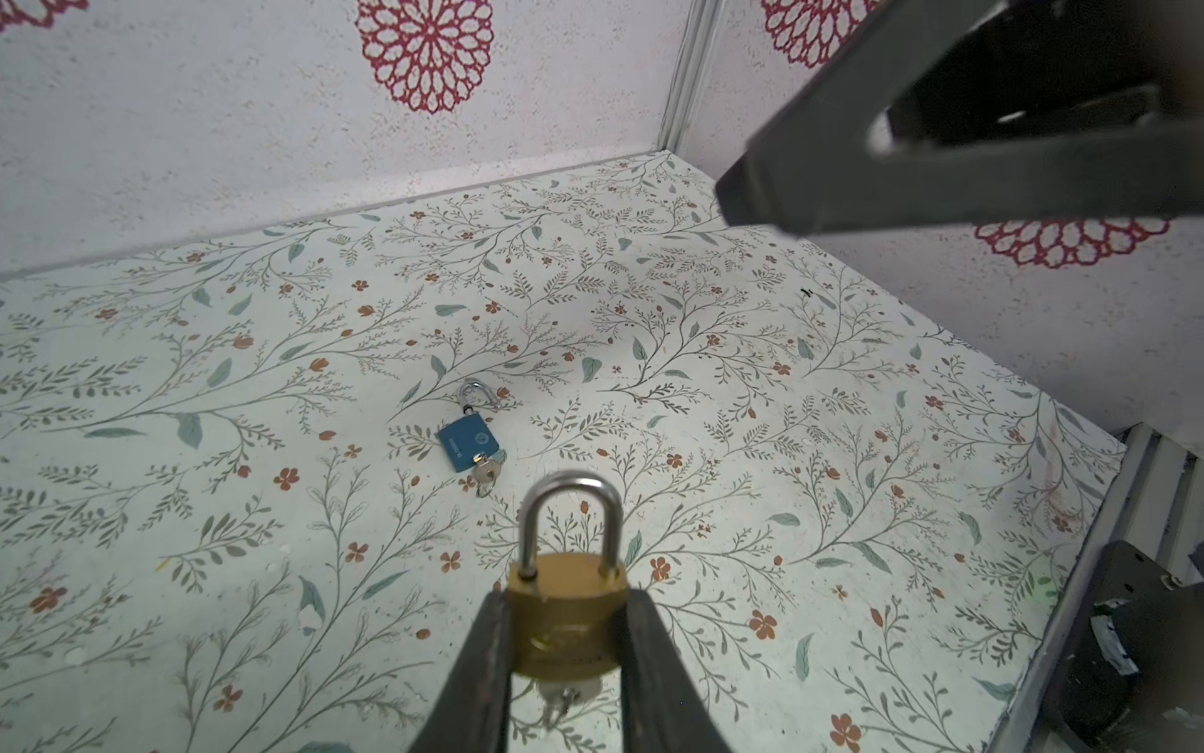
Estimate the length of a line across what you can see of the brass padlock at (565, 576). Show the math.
Real size ~ 2.5 cm
Endpoints: (509, 576), (626, 576)
Size in the image = 626 - 509 = 117 px
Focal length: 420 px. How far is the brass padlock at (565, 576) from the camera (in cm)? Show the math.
Distance = focal length * real size / size in the image = 420 * 2.5 / 117 = 9.0 cm
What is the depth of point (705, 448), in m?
0.37
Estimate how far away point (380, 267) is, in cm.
47.5
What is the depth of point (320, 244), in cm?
48.7
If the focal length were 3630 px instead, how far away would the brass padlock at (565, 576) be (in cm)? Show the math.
Distance = focal length * real size / size in the image = 3630 * 2.5 / 117 = 77.6 cm
